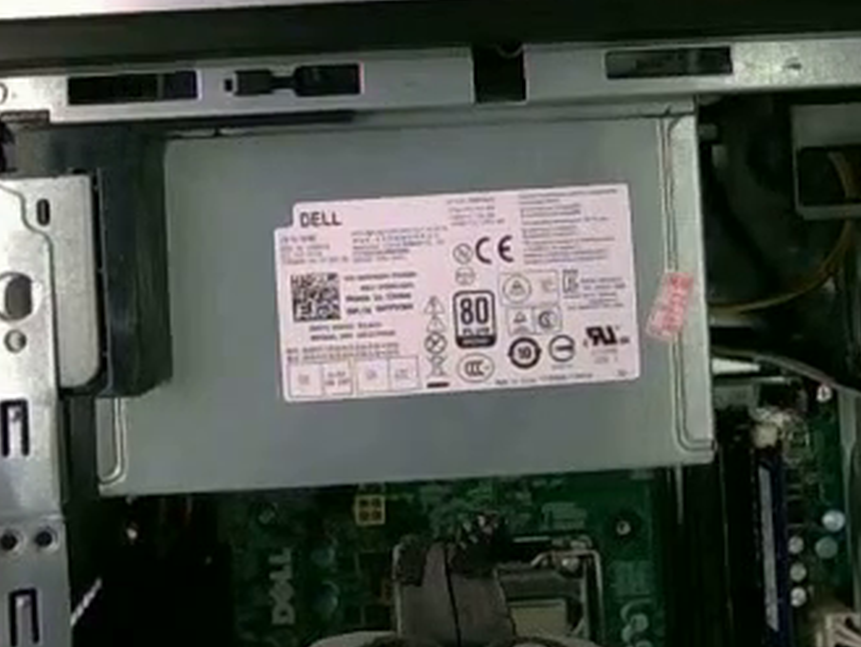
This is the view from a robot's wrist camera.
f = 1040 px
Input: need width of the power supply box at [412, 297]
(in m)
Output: Maybe 0.075m.
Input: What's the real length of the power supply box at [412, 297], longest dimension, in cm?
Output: I'd guess 11.4cm.
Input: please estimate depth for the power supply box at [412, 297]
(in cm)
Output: Maybe 22.3cm.
